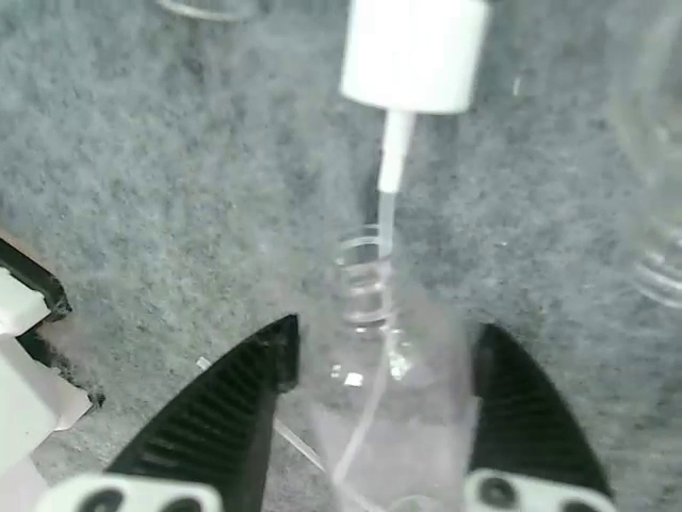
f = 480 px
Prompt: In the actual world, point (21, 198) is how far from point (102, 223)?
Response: Roughly 3.4 cm.

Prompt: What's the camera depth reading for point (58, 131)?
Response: Roughly 13.7 cm.

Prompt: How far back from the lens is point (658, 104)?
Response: Roughly 9.1 cm.

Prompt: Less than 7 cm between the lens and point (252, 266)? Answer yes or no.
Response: No.

